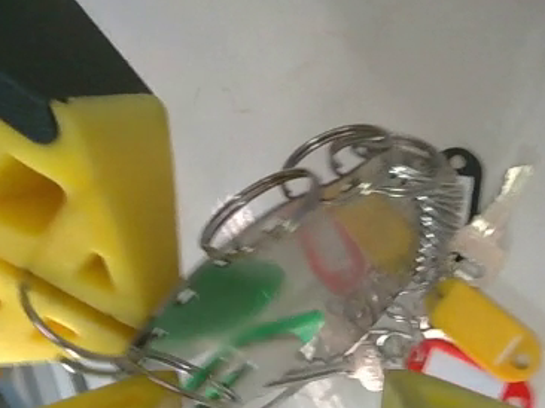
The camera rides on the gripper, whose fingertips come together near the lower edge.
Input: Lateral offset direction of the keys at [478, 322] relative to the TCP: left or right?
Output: right
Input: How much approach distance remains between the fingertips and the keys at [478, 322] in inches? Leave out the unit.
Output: 4.5
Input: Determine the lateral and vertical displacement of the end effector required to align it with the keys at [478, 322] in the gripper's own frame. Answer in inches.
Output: 3.1 right, then 3.0 down
